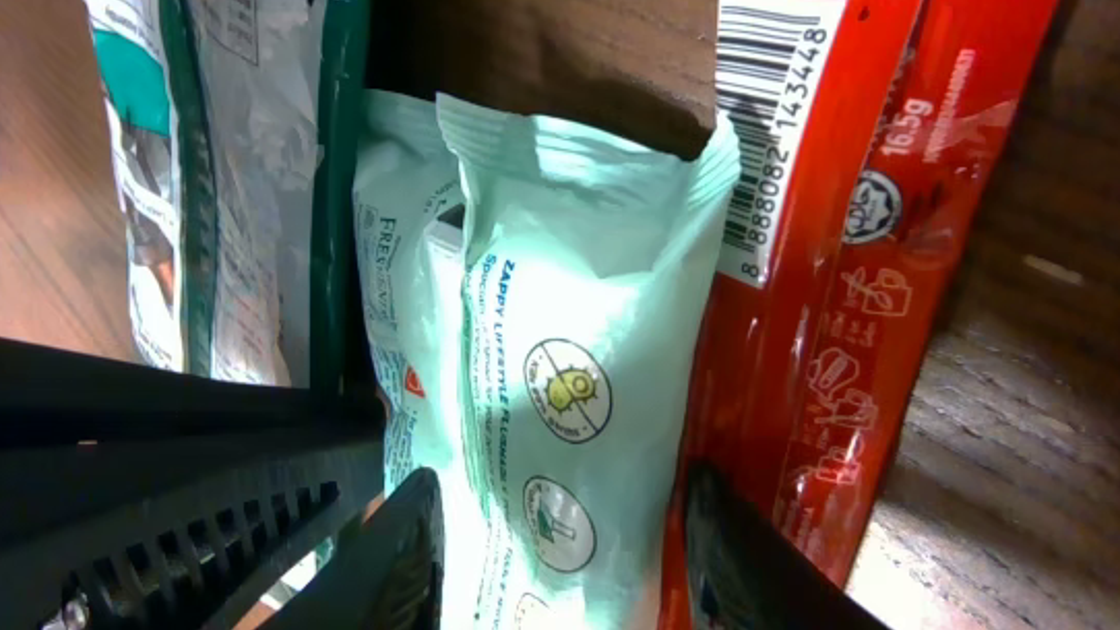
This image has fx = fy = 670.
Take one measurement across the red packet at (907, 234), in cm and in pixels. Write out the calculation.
True size ≈ 1.3 cm
Endpoints: (850, 213), (959, 253)
Size in the image = √((959 - 850)² + (253 - 213)²) = 116 px
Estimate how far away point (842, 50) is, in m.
0.071
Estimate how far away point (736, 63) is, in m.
0.079
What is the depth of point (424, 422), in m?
0.121
